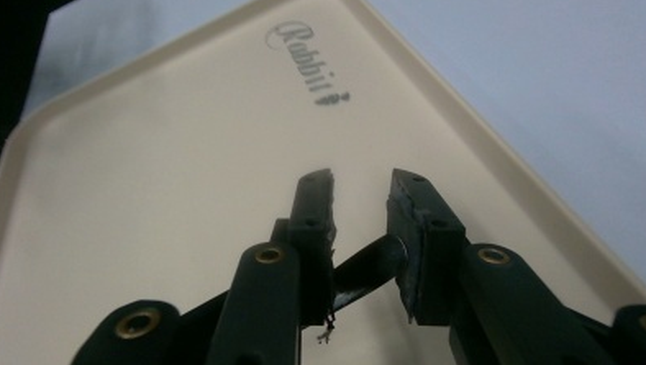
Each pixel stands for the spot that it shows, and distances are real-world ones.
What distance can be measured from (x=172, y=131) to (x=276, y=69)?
76 mm

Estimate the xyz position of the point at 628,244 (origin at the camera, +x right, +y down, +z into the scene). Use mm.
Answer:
(105, 21, 120)

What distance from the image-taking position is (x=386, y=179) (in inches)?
6.32

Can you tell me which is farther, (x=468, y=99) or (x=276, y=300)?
(x=468, y=99)

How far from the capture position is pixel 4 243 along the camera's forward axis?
21.1 cm

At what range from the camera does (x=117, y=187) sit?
21.1 centimetres

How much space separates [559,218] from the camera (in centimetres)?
12.1

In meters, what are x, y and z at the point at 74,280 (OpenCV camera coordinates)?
(-0.126, 0.050, 0.180)

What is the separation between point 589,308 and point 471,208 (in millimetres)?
49

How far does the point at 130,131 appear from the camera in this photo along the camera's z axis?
239 millimetres

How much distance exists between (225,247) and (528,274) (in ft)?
0.428

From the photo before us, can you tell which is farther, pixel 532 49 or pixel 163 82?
pixel 163 82

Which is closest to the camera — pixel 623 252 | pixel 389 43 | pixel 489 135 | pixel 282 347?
pixel 282 347

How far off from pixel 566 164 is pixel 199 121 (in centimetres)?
19.6

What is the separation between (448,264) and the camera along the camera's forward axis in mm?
75

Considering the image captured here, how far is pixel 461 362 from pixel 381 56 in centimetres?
17.4

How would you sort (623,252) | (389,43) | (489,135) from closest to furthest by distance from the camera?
(623,252) < (489,135) < (389,43)

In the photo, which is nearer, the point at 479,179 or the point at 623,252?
the point at 623,252

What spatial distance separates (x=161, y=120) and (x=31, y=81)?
0.657ft

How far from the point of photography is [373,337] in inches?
4.95

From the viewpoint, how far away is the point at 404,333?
0.406 ft

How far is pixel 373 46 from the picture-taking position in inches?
8.40

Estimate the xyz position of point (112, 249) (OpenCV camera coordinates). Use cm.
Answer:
(-11.0, 3.5, 18.5)
